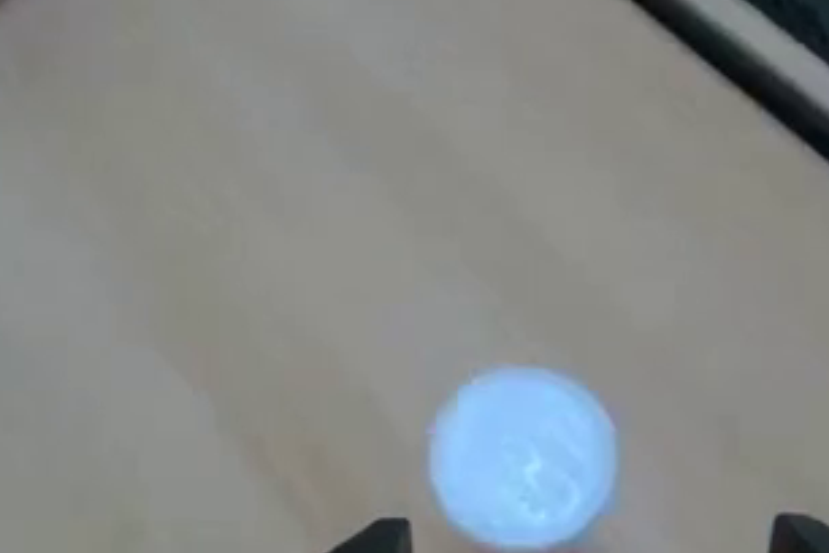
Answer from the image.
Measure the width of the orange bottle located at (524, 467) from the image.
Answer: About 1.0in
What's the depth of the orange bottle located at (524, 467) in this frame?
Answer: About 4.7in
